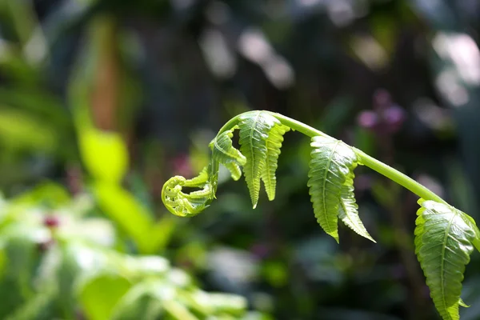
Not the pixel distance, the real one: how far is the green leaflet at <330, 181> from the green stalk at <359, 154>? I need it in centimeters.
1.7 centimetres.

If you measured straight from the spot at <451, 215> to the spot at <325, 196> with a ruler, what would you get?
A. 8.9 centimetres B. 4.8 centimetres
B.

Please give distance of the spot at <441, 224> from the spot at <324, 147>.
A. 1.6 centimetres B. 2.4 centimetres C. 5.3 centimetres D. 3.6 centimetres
C.

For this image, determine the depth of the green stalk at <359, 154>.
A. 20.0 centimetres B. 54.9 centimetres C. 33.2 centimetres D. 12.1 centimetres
C.

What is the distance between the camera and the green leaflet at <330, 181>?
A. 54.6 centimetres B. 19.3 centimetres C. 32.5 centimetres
C.

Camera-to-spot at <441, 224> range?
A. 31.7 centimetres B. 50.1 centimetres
A.

